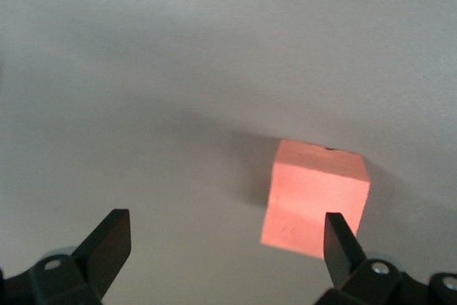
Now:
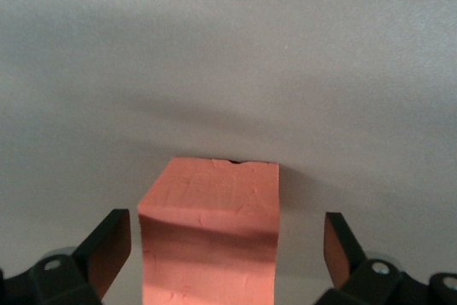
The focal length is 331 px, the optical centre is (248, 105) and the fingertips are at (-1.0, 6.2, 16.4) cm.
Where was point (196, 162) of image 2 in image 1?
[299, 144]
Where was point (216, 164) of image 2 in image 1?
[315, 148]
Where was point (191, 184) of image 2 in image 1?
[303, 156]
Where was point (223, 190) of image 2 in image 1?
[327, 163]
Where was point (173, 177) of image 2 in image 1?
[288, 150]
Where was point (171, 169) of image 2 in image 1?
[284, 145]
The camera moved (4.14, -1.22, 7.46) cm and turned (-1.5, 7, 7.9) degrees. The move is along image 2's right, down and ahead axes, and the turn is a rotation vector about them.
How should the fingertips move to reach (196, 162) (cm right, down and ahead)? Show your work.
In image 1: (299, 144)
Lens distortion: small
Without the rotation = (299, 144) rotated by (1.5, -7, -7.9) degrees = (262, 130)
Shift in x = 262 - 196 = 66 px
Pixels from centre = 262 - 248 = 14 px
Depth = (focal length * move right - pixels from centre * move ahead) / shift = (331 * 4.14 - 14 * 7.46) / 66 = (1370.34 - 104.44) / 66 = 1265.9 / 66 = 19.2 cm
Right of the camera = (x - centre x) * depth / focal length = (196 - 248) * 19.2 / 331 = -3.0 cm
Down from the camera = (y - centre y) * depth / focal length = (162 - 105) * 19.2 / 331 = 3.3 cm
From the fingertips = (right, down, depth) - fingertips = (-3.0, 3.3, 19.2) - (-1.0, 6.2, 16.4) = (-2.0, -2.9, 2.8) cm
Would the fingertips close on that exact spot? no
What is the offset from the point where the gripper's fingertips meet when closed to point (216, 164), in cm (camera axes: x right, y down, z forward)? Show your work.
In image 1: (315, 148)
Lens distortion: small
Without the rotation = (315, 148) rotated by (1.5, -7, -7.9) degrees = (278, 132)
Shift in x = 278 - 216 = 62 px
Pixels from centre = 278 - 248 = 30 px
Depth = (focal length * move right - pixels from centre * move ahead) / shift = (331 * 4.14 - 30 * 7.46) / 62 = (1370.34 - 223.8) / 62 = 1146.54 / 62 = 18.5 cm
Right of the camera = (x - centre x) * depth / focal length = (216 - 248) * 18.5 / 331 = -1.8 cm
Down from the camera = (y - centre y) * depth / focal length = (164 - 105) * 18.5 / 331 = 3.3 cm
From the fingertips = (right, down, depth) - fingertips = (-1.8, 3.3, 18.5) - (-1.0, 6.2, 16.4) = (-0.8, -2.9, 2.1) cm
Would the fingertips close on that exact spot? no
